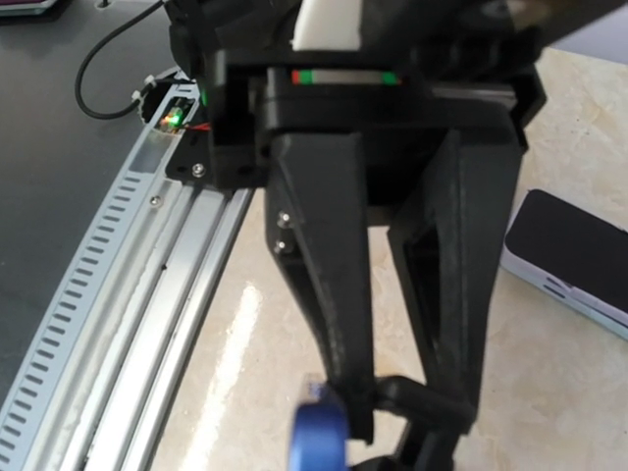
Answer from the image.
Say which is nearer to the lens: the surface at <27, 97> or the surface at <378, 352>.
the surface at <378, 352>

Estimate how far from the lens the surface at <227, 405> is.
roughly 34.4 centimetres

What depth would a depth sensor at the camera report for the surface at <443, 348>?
roughly 12.9 centimetres

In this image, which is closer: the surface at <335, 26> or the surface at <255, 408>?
the surface at <335, 26>

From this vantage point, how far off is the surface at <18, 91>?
roughly 53.3 centimetres

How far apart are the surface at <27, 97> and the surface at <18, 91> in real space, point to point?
roughly 2.3 centimetres

